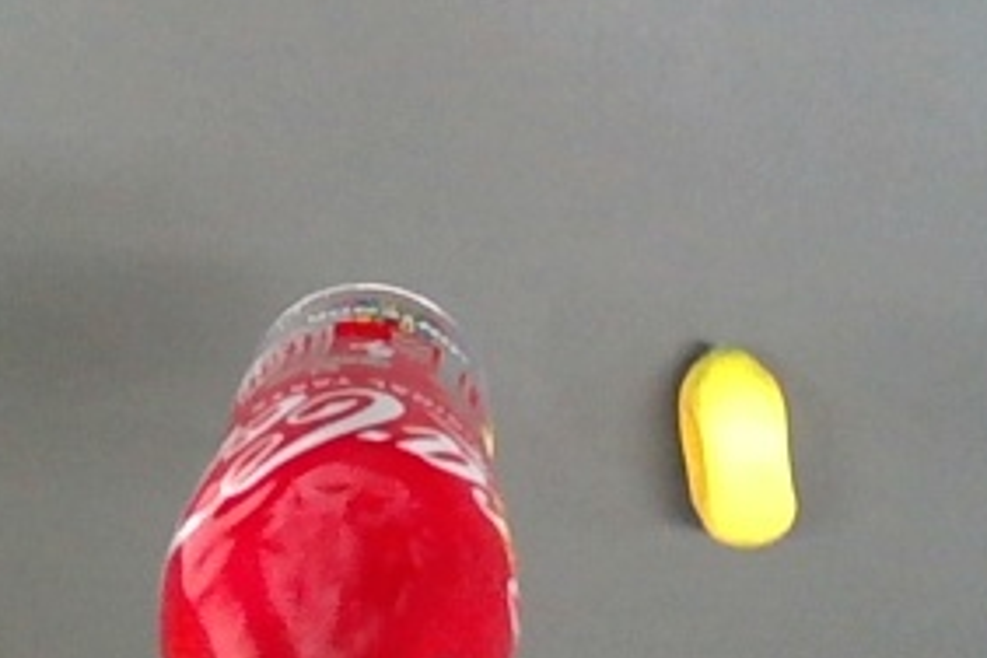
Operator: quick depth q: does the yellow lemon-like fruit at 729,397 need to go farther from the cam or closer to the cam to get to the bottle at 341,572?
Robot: closer
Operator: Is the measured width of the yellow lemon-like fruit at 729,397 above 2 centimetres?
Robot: Yes
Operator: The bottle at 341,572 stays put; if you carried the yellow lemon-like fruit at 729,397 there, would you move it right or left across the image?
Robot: left
